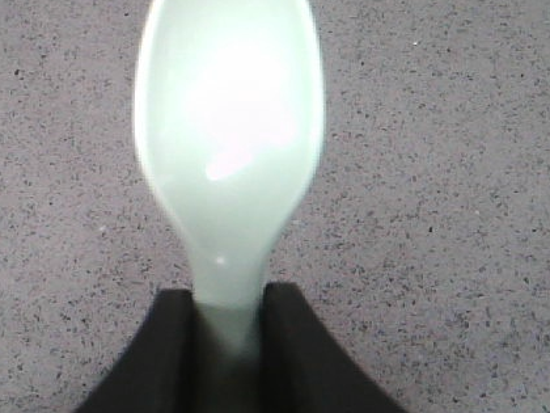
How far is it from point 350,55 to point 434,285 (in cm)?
15.8

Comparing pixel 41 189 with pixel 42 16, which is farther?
pixel 42 16

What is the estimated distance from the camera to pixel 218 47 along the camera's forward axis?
117 millimetres

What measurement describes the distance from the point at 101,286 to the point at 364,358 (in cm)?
14.5

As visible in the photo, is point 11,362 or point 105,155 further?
point 105,155

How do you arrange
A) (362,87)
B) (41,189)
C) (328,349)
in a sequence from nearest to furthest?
(328,349) → (41,189) → (362,87)

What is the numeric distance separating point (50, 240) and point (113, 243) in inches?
1.43

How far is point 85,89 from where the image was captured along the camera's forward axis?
0.41m

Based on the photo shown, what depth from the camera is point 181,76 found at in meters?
0.12

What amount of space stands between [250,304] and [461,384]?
0.829ft

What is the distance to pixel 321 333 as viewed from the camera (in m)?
0.10

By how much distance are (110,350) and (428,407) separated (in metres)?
0.16

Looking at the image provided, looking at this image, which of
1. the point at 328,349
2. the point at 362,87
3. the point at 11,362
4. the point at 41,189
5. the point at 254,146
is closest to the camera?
the point at 328,349

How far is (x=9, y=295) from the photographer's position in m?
0.35

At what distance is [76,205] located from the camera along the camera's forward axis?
0.38m

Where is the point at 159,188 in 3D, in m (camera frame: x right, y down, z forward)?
(-0.022, -0.003, 0.121)

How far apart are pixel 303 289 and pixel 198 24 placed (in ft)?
0.85

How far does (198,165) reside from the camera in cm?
12.0

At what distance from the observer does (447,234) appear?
0.38m

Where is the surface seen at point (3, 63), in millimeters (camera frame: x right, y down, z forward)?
(-180, -94, 416)

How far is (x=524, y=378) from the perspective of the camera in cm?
34.4

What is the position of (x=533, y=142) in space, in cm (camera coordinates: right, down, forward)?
(15.3, -3.9, 40.1)

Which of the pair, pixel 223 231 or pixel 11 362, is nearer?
pixel 223 231
